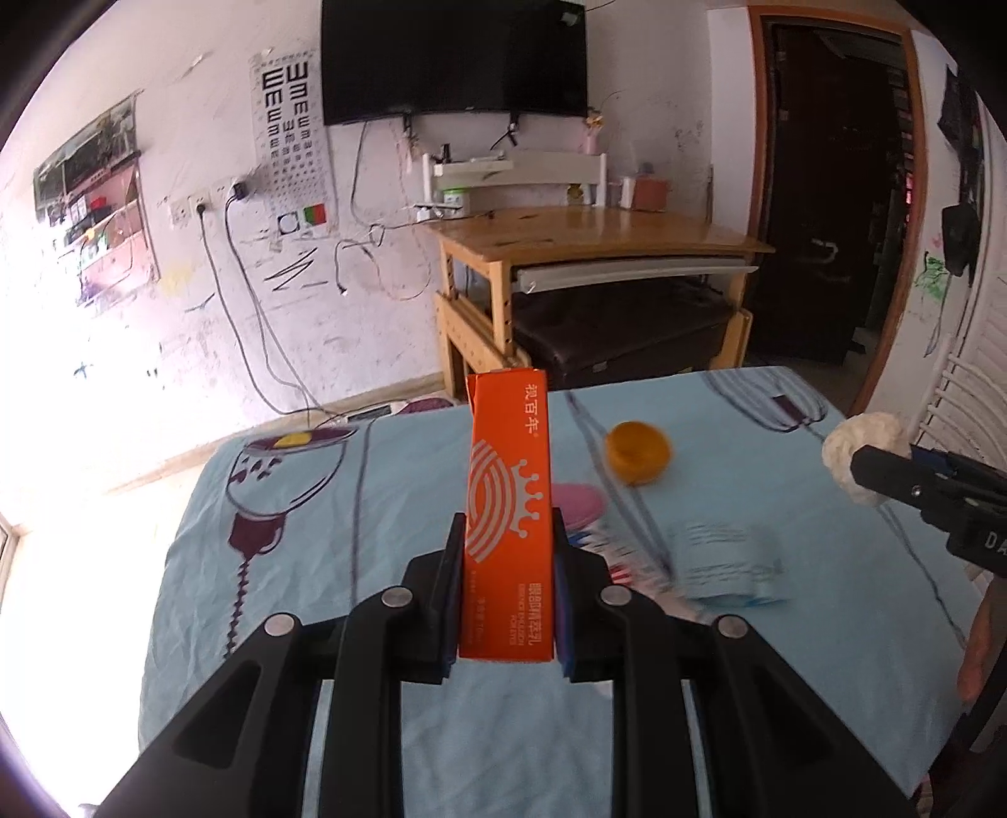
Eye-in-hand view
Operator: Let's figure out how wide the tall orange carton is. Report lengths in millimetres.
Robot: 24
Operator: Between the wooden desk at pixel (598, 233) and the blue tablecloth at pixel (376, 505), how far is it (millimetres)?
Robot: 967
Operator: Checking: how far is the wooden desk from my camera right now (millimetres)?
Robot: 927
